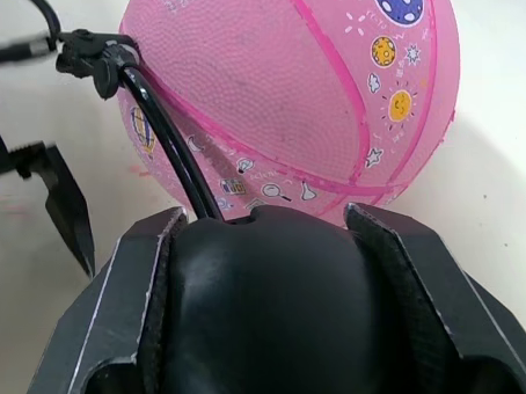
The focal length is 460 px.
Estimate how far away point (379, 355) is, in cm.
6.4
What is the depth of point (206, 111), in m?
0.184
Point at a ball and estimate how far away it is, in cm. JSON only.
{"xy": [298, 39], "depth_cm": 17.4}
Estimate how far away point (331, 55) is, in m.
0.176
